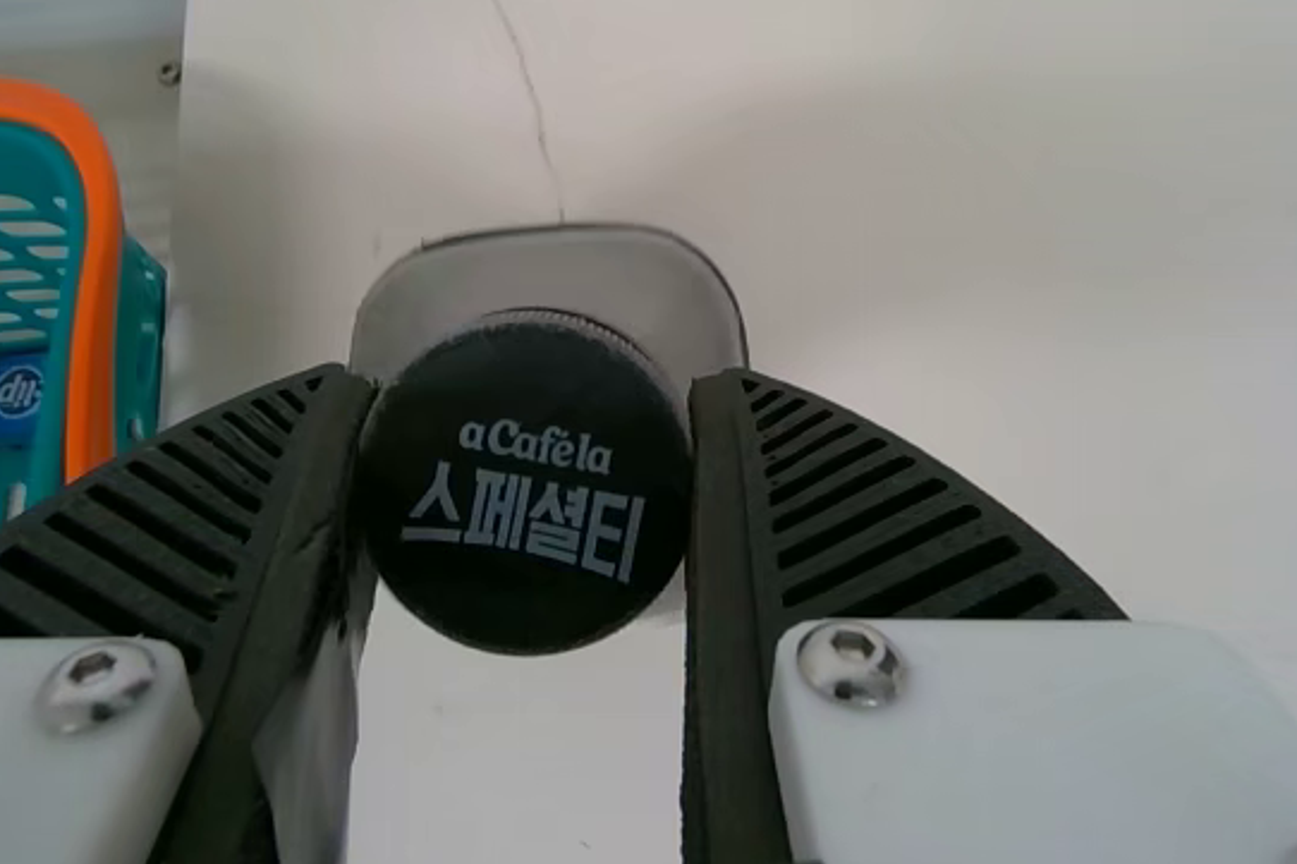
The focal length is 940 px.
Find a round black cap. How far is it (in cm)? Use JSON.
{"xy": [525, 467], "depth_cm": 10.4}
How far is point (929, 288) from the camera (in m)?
0.278
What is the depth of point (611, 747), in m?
0.248
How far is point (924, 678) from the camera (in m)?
0.066
